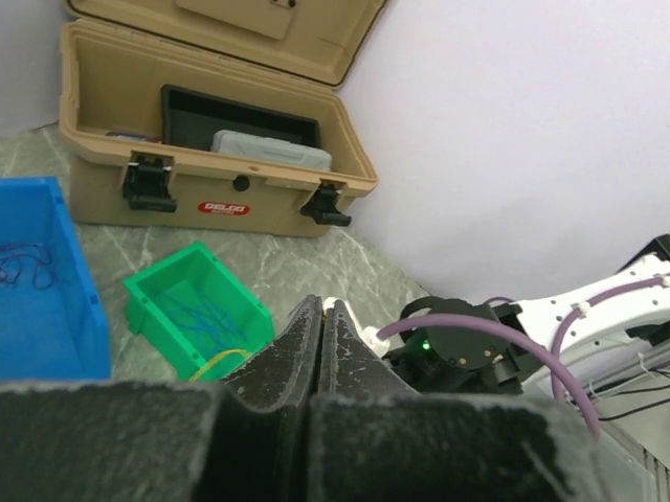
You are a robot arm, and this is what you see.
Question: From where the camera sits, does pixel (341, 163) lie nearer than pixel (49, 344)? Yes or no?
Answer: no

Question: Which of these two is further from the camera: pixel (559, 249), pixel (113, 315)?
Answer: pixel (559, 249)

Question: Is distance camera to pixel (659, 415) smaller than 50cm? Yes or no?
Answer: no

